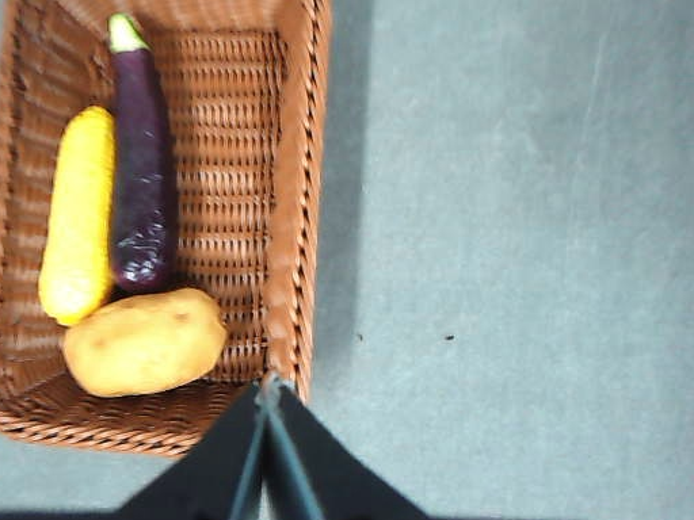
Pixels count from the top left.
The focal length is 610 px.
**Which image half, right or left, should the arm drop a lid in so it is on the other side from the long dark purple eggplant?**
Right.

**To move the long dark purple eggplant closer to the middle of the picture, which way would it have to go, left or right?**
Right.

